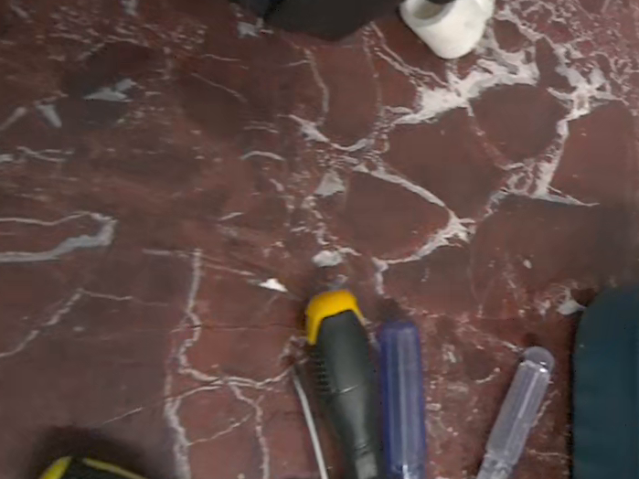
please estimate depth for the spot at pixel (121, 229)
The camera is 26.2 centimeters from the spot at pixel (121, 229).
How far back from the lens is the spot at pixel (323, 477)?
28.1 centimeters, roughly.
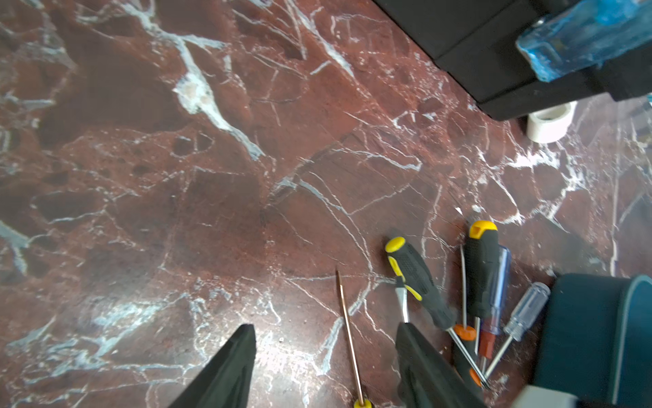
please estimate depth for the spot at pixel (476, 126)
The camera is 24.9 centimeters from the spot at pixel (476, 126).
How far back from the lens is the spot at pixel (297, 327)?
16.8 centimeters, roughly.
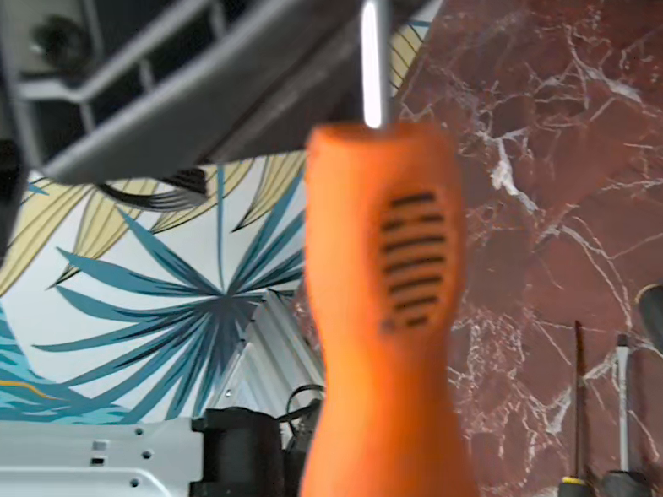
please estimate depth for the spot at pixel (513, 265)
The camera is 43.1 centimeters from the spot at pixel (513, 265).
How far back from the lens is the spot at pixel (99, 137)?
8.4 centimeters, roughly.
